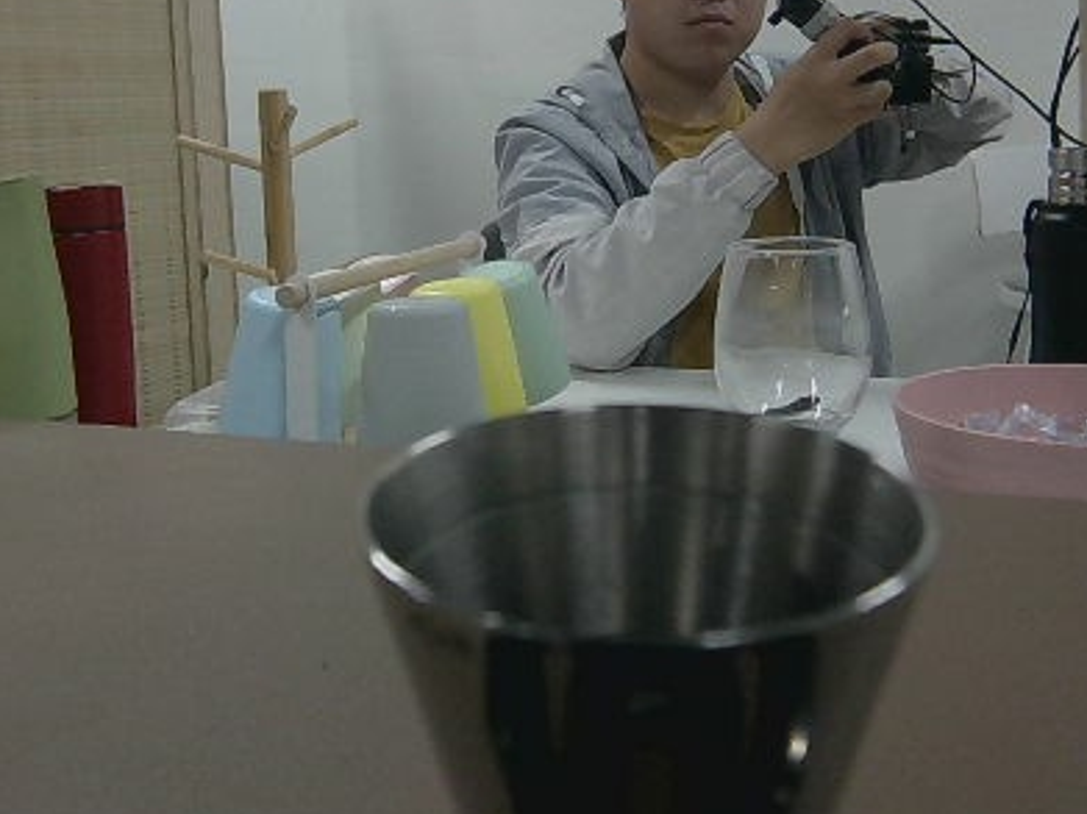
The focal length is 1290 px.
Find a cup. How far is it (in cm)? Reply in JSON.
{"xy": [568, 682], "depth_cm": 17.6}
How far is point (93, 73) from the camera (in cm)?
178.0
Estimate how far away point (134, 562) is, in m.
0.485
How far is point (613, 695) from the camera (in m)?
0.175
